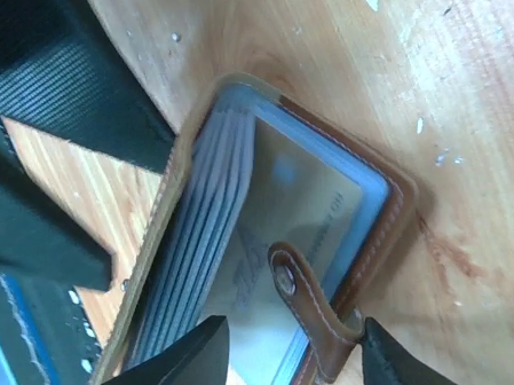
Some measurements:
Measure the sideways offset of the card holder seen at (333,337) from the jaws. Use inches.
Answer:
right: 0.5 inches
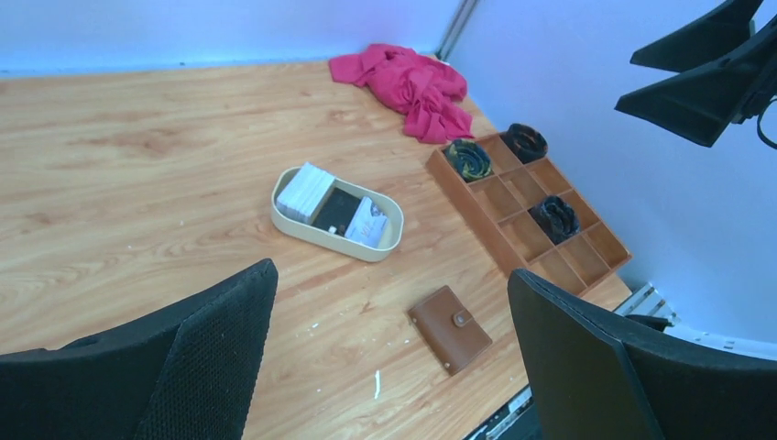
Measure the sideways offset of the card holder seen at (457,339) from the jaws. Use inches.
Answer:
right: 3.3 inches
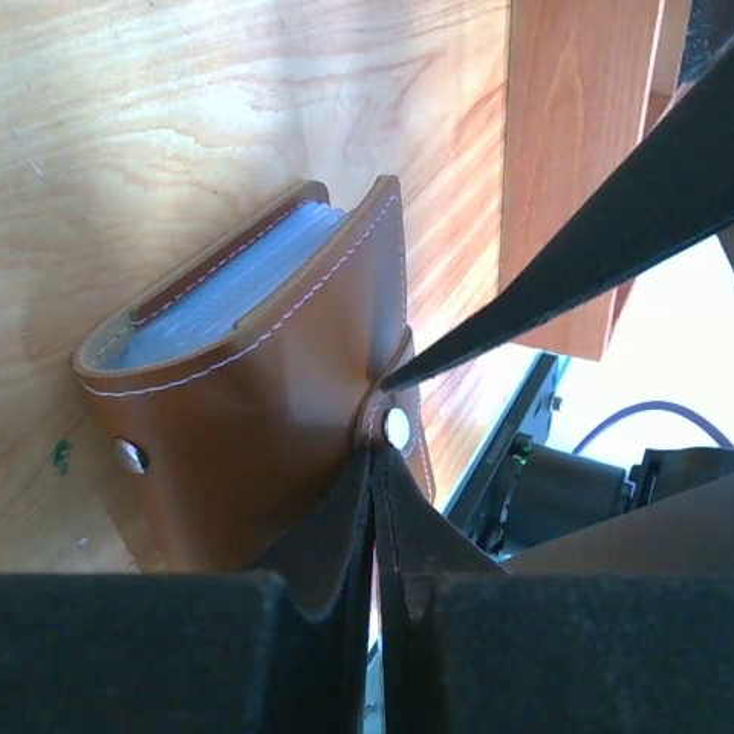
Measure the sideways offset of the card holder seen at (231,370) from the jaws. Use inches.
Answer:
left: 0.8 inches
